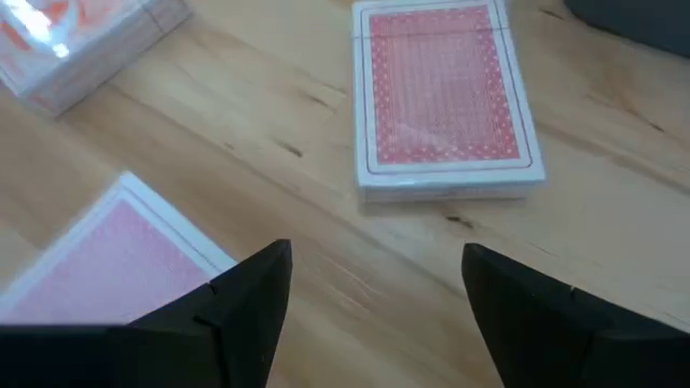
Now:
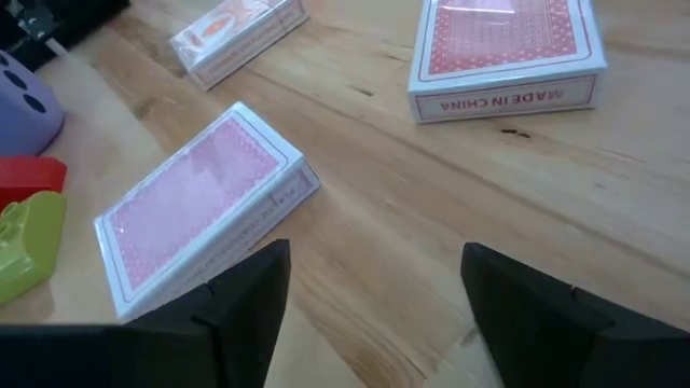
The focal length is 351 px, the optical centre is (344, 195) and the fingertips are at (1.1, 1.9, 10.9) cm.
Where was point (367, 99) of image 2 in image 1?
[297, 161]
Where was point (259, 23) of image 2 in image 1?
[123, 25]
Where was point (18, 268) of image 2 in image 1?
out of view
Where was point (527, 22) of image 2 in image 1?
[472, 111]
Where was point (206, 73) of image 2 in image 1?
[49, 96]
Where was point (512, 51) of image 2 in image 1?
[461, 145]
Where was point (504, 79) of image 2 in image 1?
[457, 182]
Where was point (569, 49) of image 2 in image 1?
[513, 151]
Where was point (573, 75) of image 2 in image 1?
[515, 183]
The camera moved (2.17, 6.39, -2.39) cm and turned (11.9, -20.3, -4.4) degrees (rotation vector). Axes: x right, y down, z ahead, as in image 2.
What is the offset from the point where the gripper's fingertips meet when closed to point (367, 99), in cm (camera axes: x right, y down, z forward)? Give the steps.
Same point in image 1: (297, 161)
Lens distortion: small
Without the rotation = (297, 161) rotated by (-11.9, 20.3, 4.4) degrees = (423, 236)
Parallax in y = 236 − 99 = 137 px
Pixels from centre = 236 − 195 = 41 px
Depth = (focal length × move down − pixels from centre × move ahead) / parallax = (351 × 6.39 − 41 × (-2.39)) / 137 = (2242.89 − (-97.99)) / 137 = 2340.88 / 137 = 17.1 cm
Right of the camera = (x − centre x) × depth / focal length = (367 − 344) × 17.1 / 351 = 1.1 cm
Down from the camera = (y − centre y) × depth / focal length = (99 − 195) × 17.1 / 351 = -4.7 cm
Offset = (right, down, depth) − fingertips = (1.1, -4.7, 17.1) − (1.1, 1.9, 10.9) = (0.0, -6.6, 6.2) cm
If I closed now, would that point be between the fingertips? no
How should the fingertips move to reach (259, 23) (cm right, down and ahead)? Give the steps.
Same point in image 1: (123, 25)
Lens distortion: small
Without the rotation = (123, 25) rotated by (-11.9, 20.3, 4.4) degrees = (287, 115)
Parallax in y = 115 − 23 = 92 px
Pixels from centre = 115 − 195 = -80 px
Depth = (focal length × move down − pixels from centre × move ahead) / parallax = (351 × 6.39 − (-80) × (-2.39)) / 92 = (2242.89 − 191.2) / 92 = 2051.69 / 92 = 22.3 cm
Right of the camera = (x − centre x) × depth / focal length = (259 − 344) × 22.3 / 351 = -5.4 cm
Down from the camera = (y − centre y) × depth / focal length = (23 − 195) × 22.3 / 351 = -10.9 cm
Offset = (right, down, depth) − fingertips = (-5.4, -10.9, 22.3) − (1.1, 1.9, 10.9) = (-6.5, -12.8, 11.4) cm
If I closed now, would that point be between the fingertips? no
